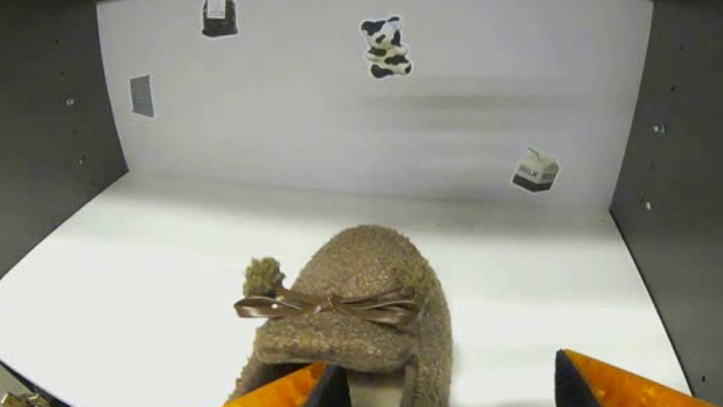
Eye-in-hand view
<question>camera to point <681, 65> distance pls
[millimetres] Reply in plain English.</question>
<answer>Point <681, 65> appears at a camera distance of 212 mm.</answer>
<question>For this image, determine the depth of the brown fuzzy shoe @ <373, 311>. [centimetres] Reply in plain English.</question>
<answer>The estimated depth of the brown fuzzy shoe @ <373, 311> from the camera is 16.8 cm.</answer>
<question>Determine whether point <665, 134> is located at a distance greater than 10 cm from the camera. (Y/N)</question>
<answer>Y</answer>
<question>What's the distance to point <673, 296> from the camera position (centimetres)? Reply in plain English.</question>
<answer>Seen from the camera, point <673, 296> lies at a depth of 22.2 cm.</answer>
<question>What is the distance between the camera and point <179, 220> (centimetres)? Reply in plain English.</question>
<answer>Point <179, 220> is at a depth of 38.4 cm.</answer>
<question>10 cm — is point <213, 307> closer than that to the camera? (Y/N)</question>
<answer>N</answer>
